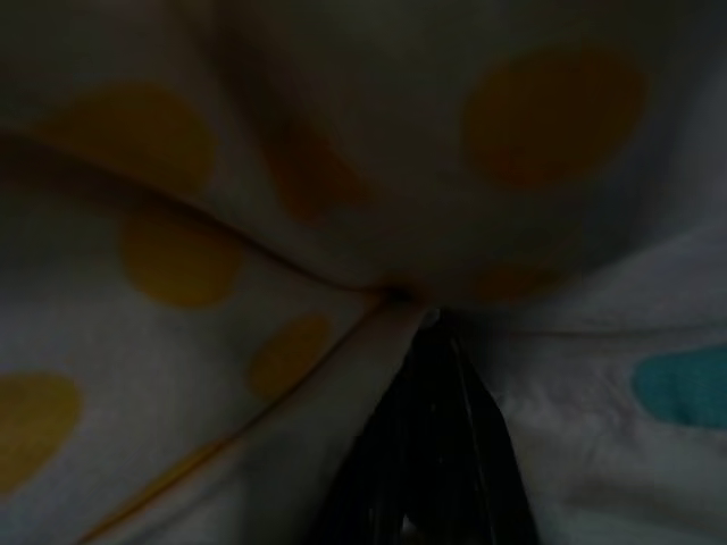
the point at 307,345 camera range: 7.4 cm
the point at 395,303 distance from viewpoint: 8.2 cm
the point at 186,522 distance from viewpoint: 6.5 cm
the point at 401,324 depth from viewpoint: 8.0 cm
